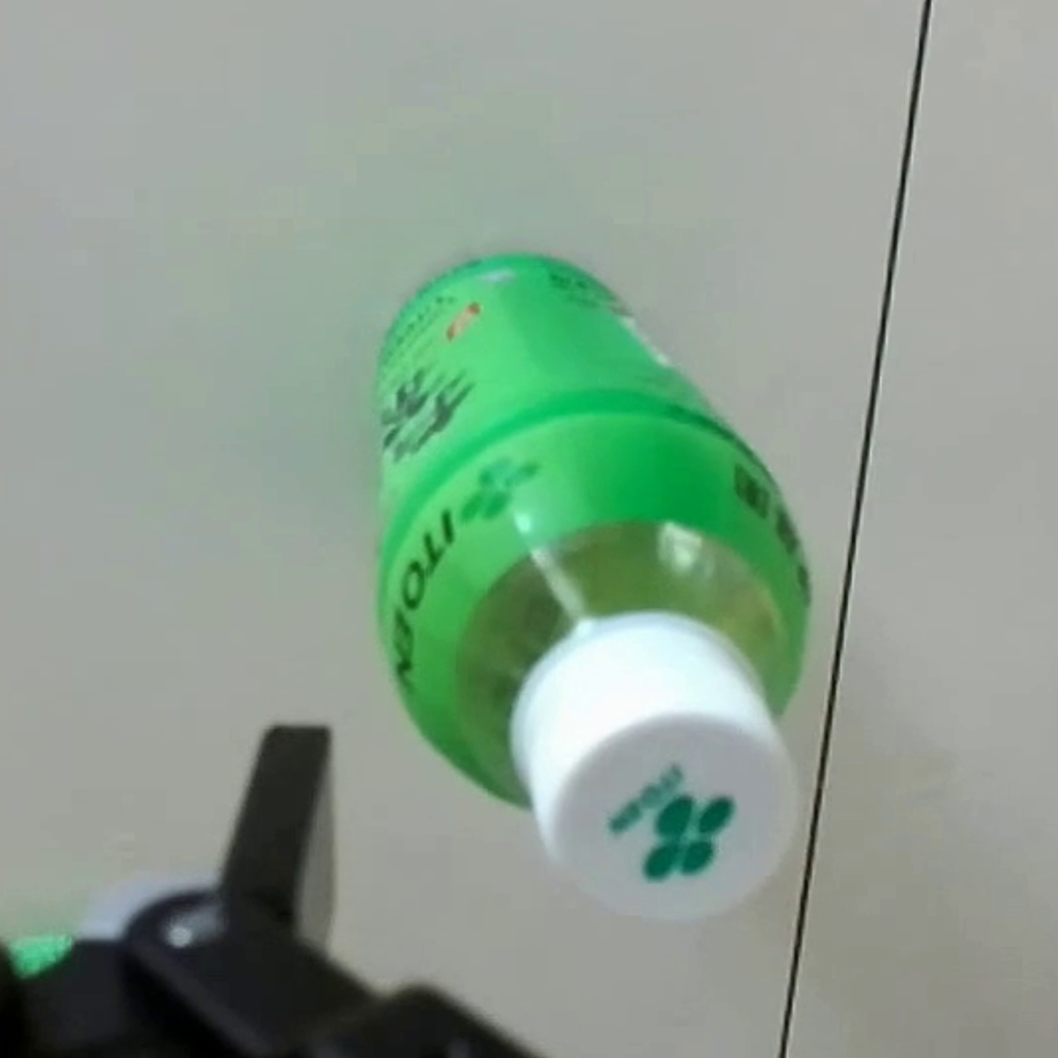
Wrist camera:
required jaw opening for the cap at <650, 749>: 3.1 cm
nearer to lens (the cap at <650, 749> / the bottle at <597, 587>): the cap
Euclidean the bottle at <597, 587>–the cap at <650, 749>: 3.3 cm
